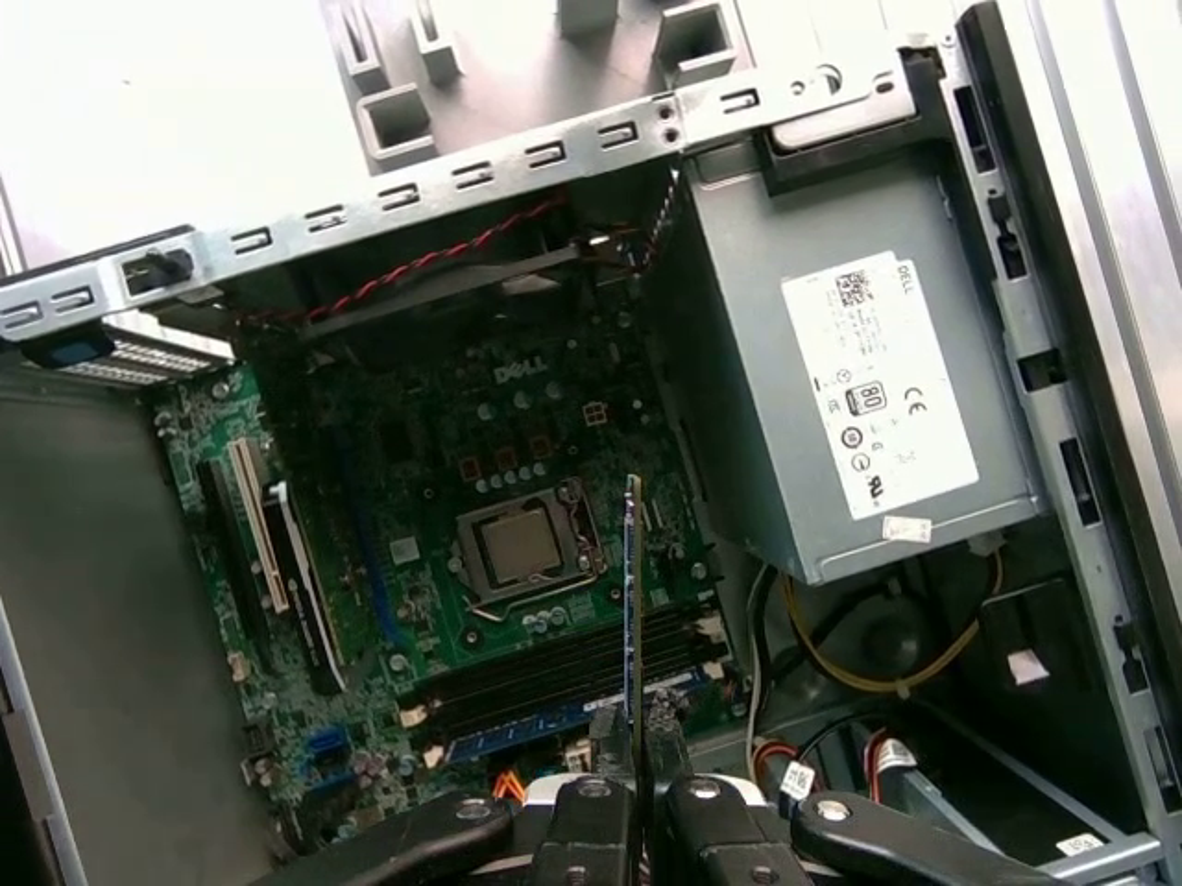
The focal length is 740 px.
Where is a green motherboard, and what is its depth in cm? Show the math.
Pixel: (420, 632)
Opposite edges: (215, 608), (689, 487)
Size in pixels = √((689 - 215)² + (608 - 487)²) = 489 px
Actual size ≈ 24.4 cm
Distance from the camera = focal length × actual size / size in pixels = 740 × 24.4 / 489 = 36.9 cm
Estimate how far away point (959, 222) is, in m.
0.227
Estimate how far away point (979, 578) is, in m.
0.311
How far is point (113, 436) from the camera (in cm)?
33.2
